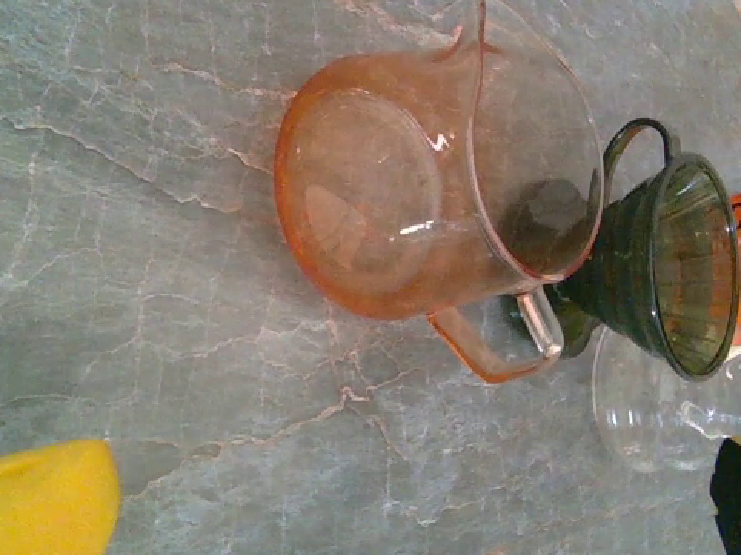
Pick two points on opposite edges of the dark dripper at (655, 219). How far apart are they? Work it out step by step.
Physical size ≈ 9.8 cm
Edges: (634, 341), (671, 134)
Size in pixels = √((671 − 634)² + (341 − 134)²) = 210 px
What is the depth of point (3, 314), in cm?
16.2
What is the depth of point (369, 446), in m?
0.247
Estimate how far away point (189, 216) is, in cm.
19.9
